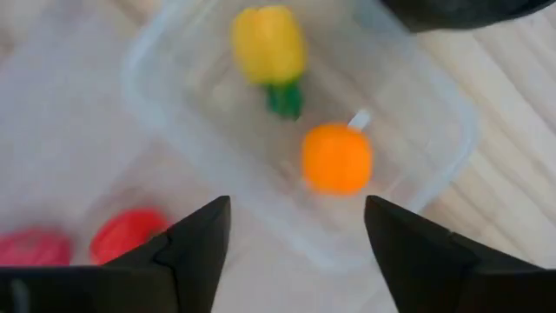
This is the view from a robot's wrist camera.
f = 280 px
Question: What about the orange toy fruit located at (336, 150), within 5 centimeters of the jaw tips?
Answer: no

